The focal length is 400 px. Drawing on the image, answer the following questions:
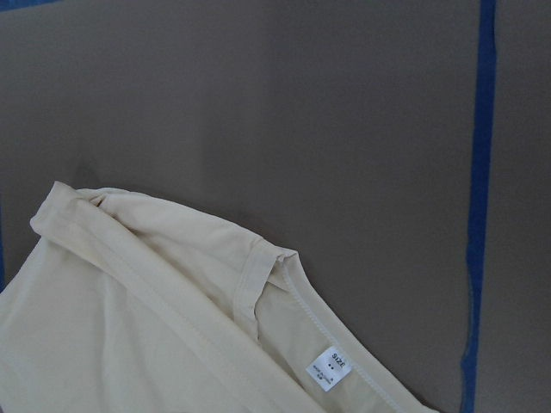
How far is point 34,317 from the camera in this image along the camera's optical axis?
12.33 inches

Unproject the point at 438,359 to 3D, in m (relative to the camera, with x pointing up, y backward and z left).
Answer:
(-0.097, -0.249, -0.101)

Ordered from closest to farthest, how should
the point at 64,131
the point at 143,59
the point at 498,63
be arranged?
the point at 498,63
the point at 143,59
the point at 64,131

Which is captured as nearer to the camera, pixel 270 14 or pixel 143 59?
pixel 270 14

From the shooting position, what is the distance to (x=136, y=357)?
1.043 feet

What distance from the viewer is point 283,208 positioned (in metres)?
0.273

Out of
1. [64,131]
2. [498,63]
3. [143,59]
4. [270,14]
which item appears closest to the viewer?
[498,63]

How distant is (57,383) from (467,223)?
0.327 metres

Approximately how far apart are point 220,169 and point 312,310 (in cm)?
11.7

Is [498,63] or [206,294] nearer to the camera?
[498,63]

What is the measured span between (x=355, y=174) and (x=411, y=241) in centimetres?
5.5

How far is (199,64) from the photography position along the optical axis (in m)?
0.282

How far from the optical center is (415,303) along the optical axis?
0.822 ft

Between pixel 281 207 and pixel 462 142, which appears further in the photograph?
pixel 281 207

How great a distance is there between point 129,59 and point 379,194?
8.19 inches

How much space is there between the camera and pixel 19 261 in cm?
35.2

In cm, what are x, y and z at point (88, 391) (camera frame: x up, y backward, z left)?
(-14.9, -31.6, 15.0)

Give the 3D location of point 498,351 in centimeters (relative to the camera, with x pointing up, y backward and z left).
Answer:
(-8.8, -23.8, -13.3)

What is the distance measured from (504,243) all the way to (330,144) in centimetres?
11.9

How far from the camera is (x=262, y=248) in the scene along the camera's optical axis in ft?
0.883

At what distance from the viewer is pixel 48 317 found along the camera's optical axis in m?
0.313

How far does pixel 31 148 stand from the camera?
0.335 meters

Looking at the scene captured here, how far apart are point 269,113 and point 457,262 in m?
0.152
